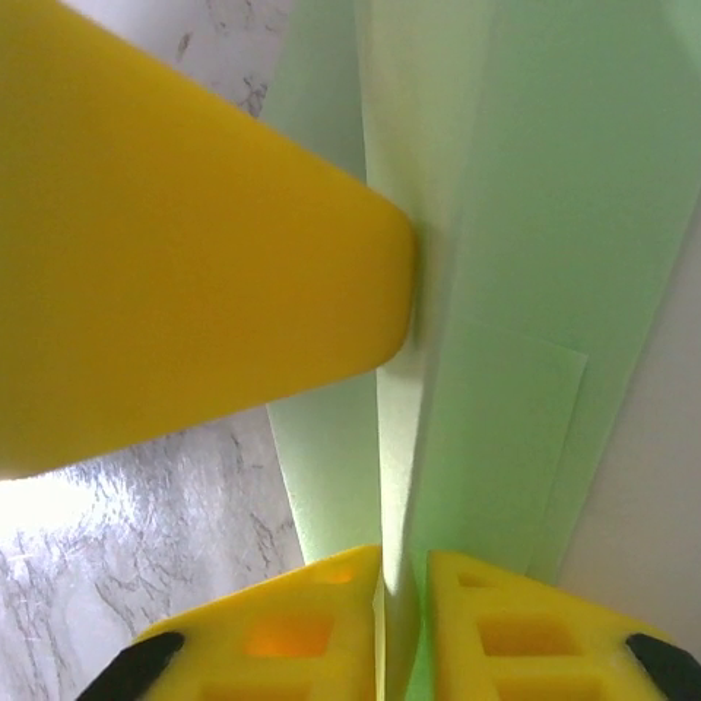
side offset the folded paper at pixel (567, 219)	0.02 m to the right
